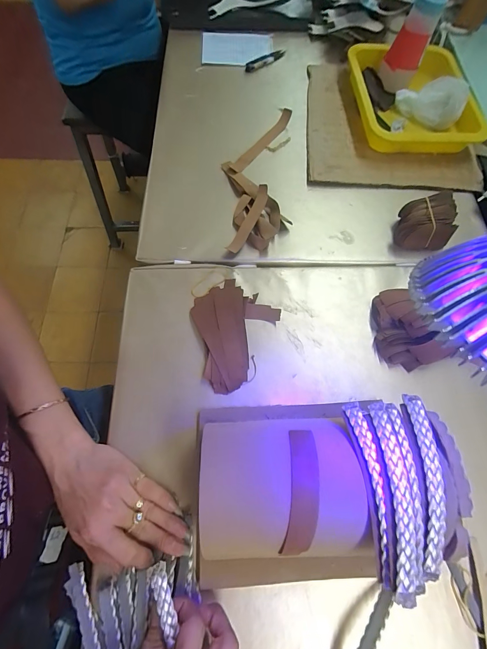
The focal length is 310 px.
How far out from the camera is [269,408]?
345 millimetres

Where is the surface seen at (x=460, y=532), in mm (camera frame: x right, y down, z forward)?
(159, 153, 225)

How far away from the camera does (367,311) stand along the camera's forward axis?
0.399m

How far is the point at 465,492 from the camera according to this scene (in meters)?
0.226

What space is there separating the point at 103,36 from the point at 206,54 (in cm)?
19.5

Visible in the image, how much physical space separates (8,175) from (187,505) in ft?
5.184

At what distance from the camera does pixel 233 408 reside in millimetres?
343

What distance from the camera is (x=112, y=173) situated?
3.977ft

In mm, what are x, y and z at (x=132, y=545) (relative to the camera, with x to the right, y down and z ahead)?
(-97, 193, 267)

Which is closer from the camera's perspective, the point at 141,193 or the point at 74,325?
the point at 74,325

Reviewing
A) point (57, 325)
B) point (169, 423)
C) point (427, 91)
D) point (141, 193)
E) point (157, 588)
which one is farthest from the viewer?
point (141, 193)

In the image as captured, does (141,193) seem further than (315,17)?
Yes

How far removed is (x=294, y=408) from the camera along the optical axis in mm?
343

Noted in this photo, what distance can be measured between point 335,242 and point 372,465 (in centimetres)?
31.3

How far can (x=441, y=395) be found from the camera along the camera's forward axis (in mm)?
362

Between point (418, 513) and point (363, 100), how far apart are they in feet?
1.982

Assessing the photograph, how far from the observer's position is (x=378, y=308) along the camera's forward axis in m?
0.381

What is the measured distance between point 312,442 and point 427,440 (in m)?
0.088

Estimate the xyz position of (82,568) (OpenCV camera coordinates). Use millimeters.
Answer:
(-150, 227, 285)

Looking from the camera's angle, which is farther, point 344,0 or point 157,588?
point 344,0

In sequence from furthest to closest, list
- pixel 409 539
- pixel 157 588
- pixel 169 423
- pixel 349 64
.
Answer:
pixel 349 64, pixel 169 423, pixel 157 588, pixel 409 539

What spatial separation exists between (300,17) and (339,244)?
48.4 centimetres

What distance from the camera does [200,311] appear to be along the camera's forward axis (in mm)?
384
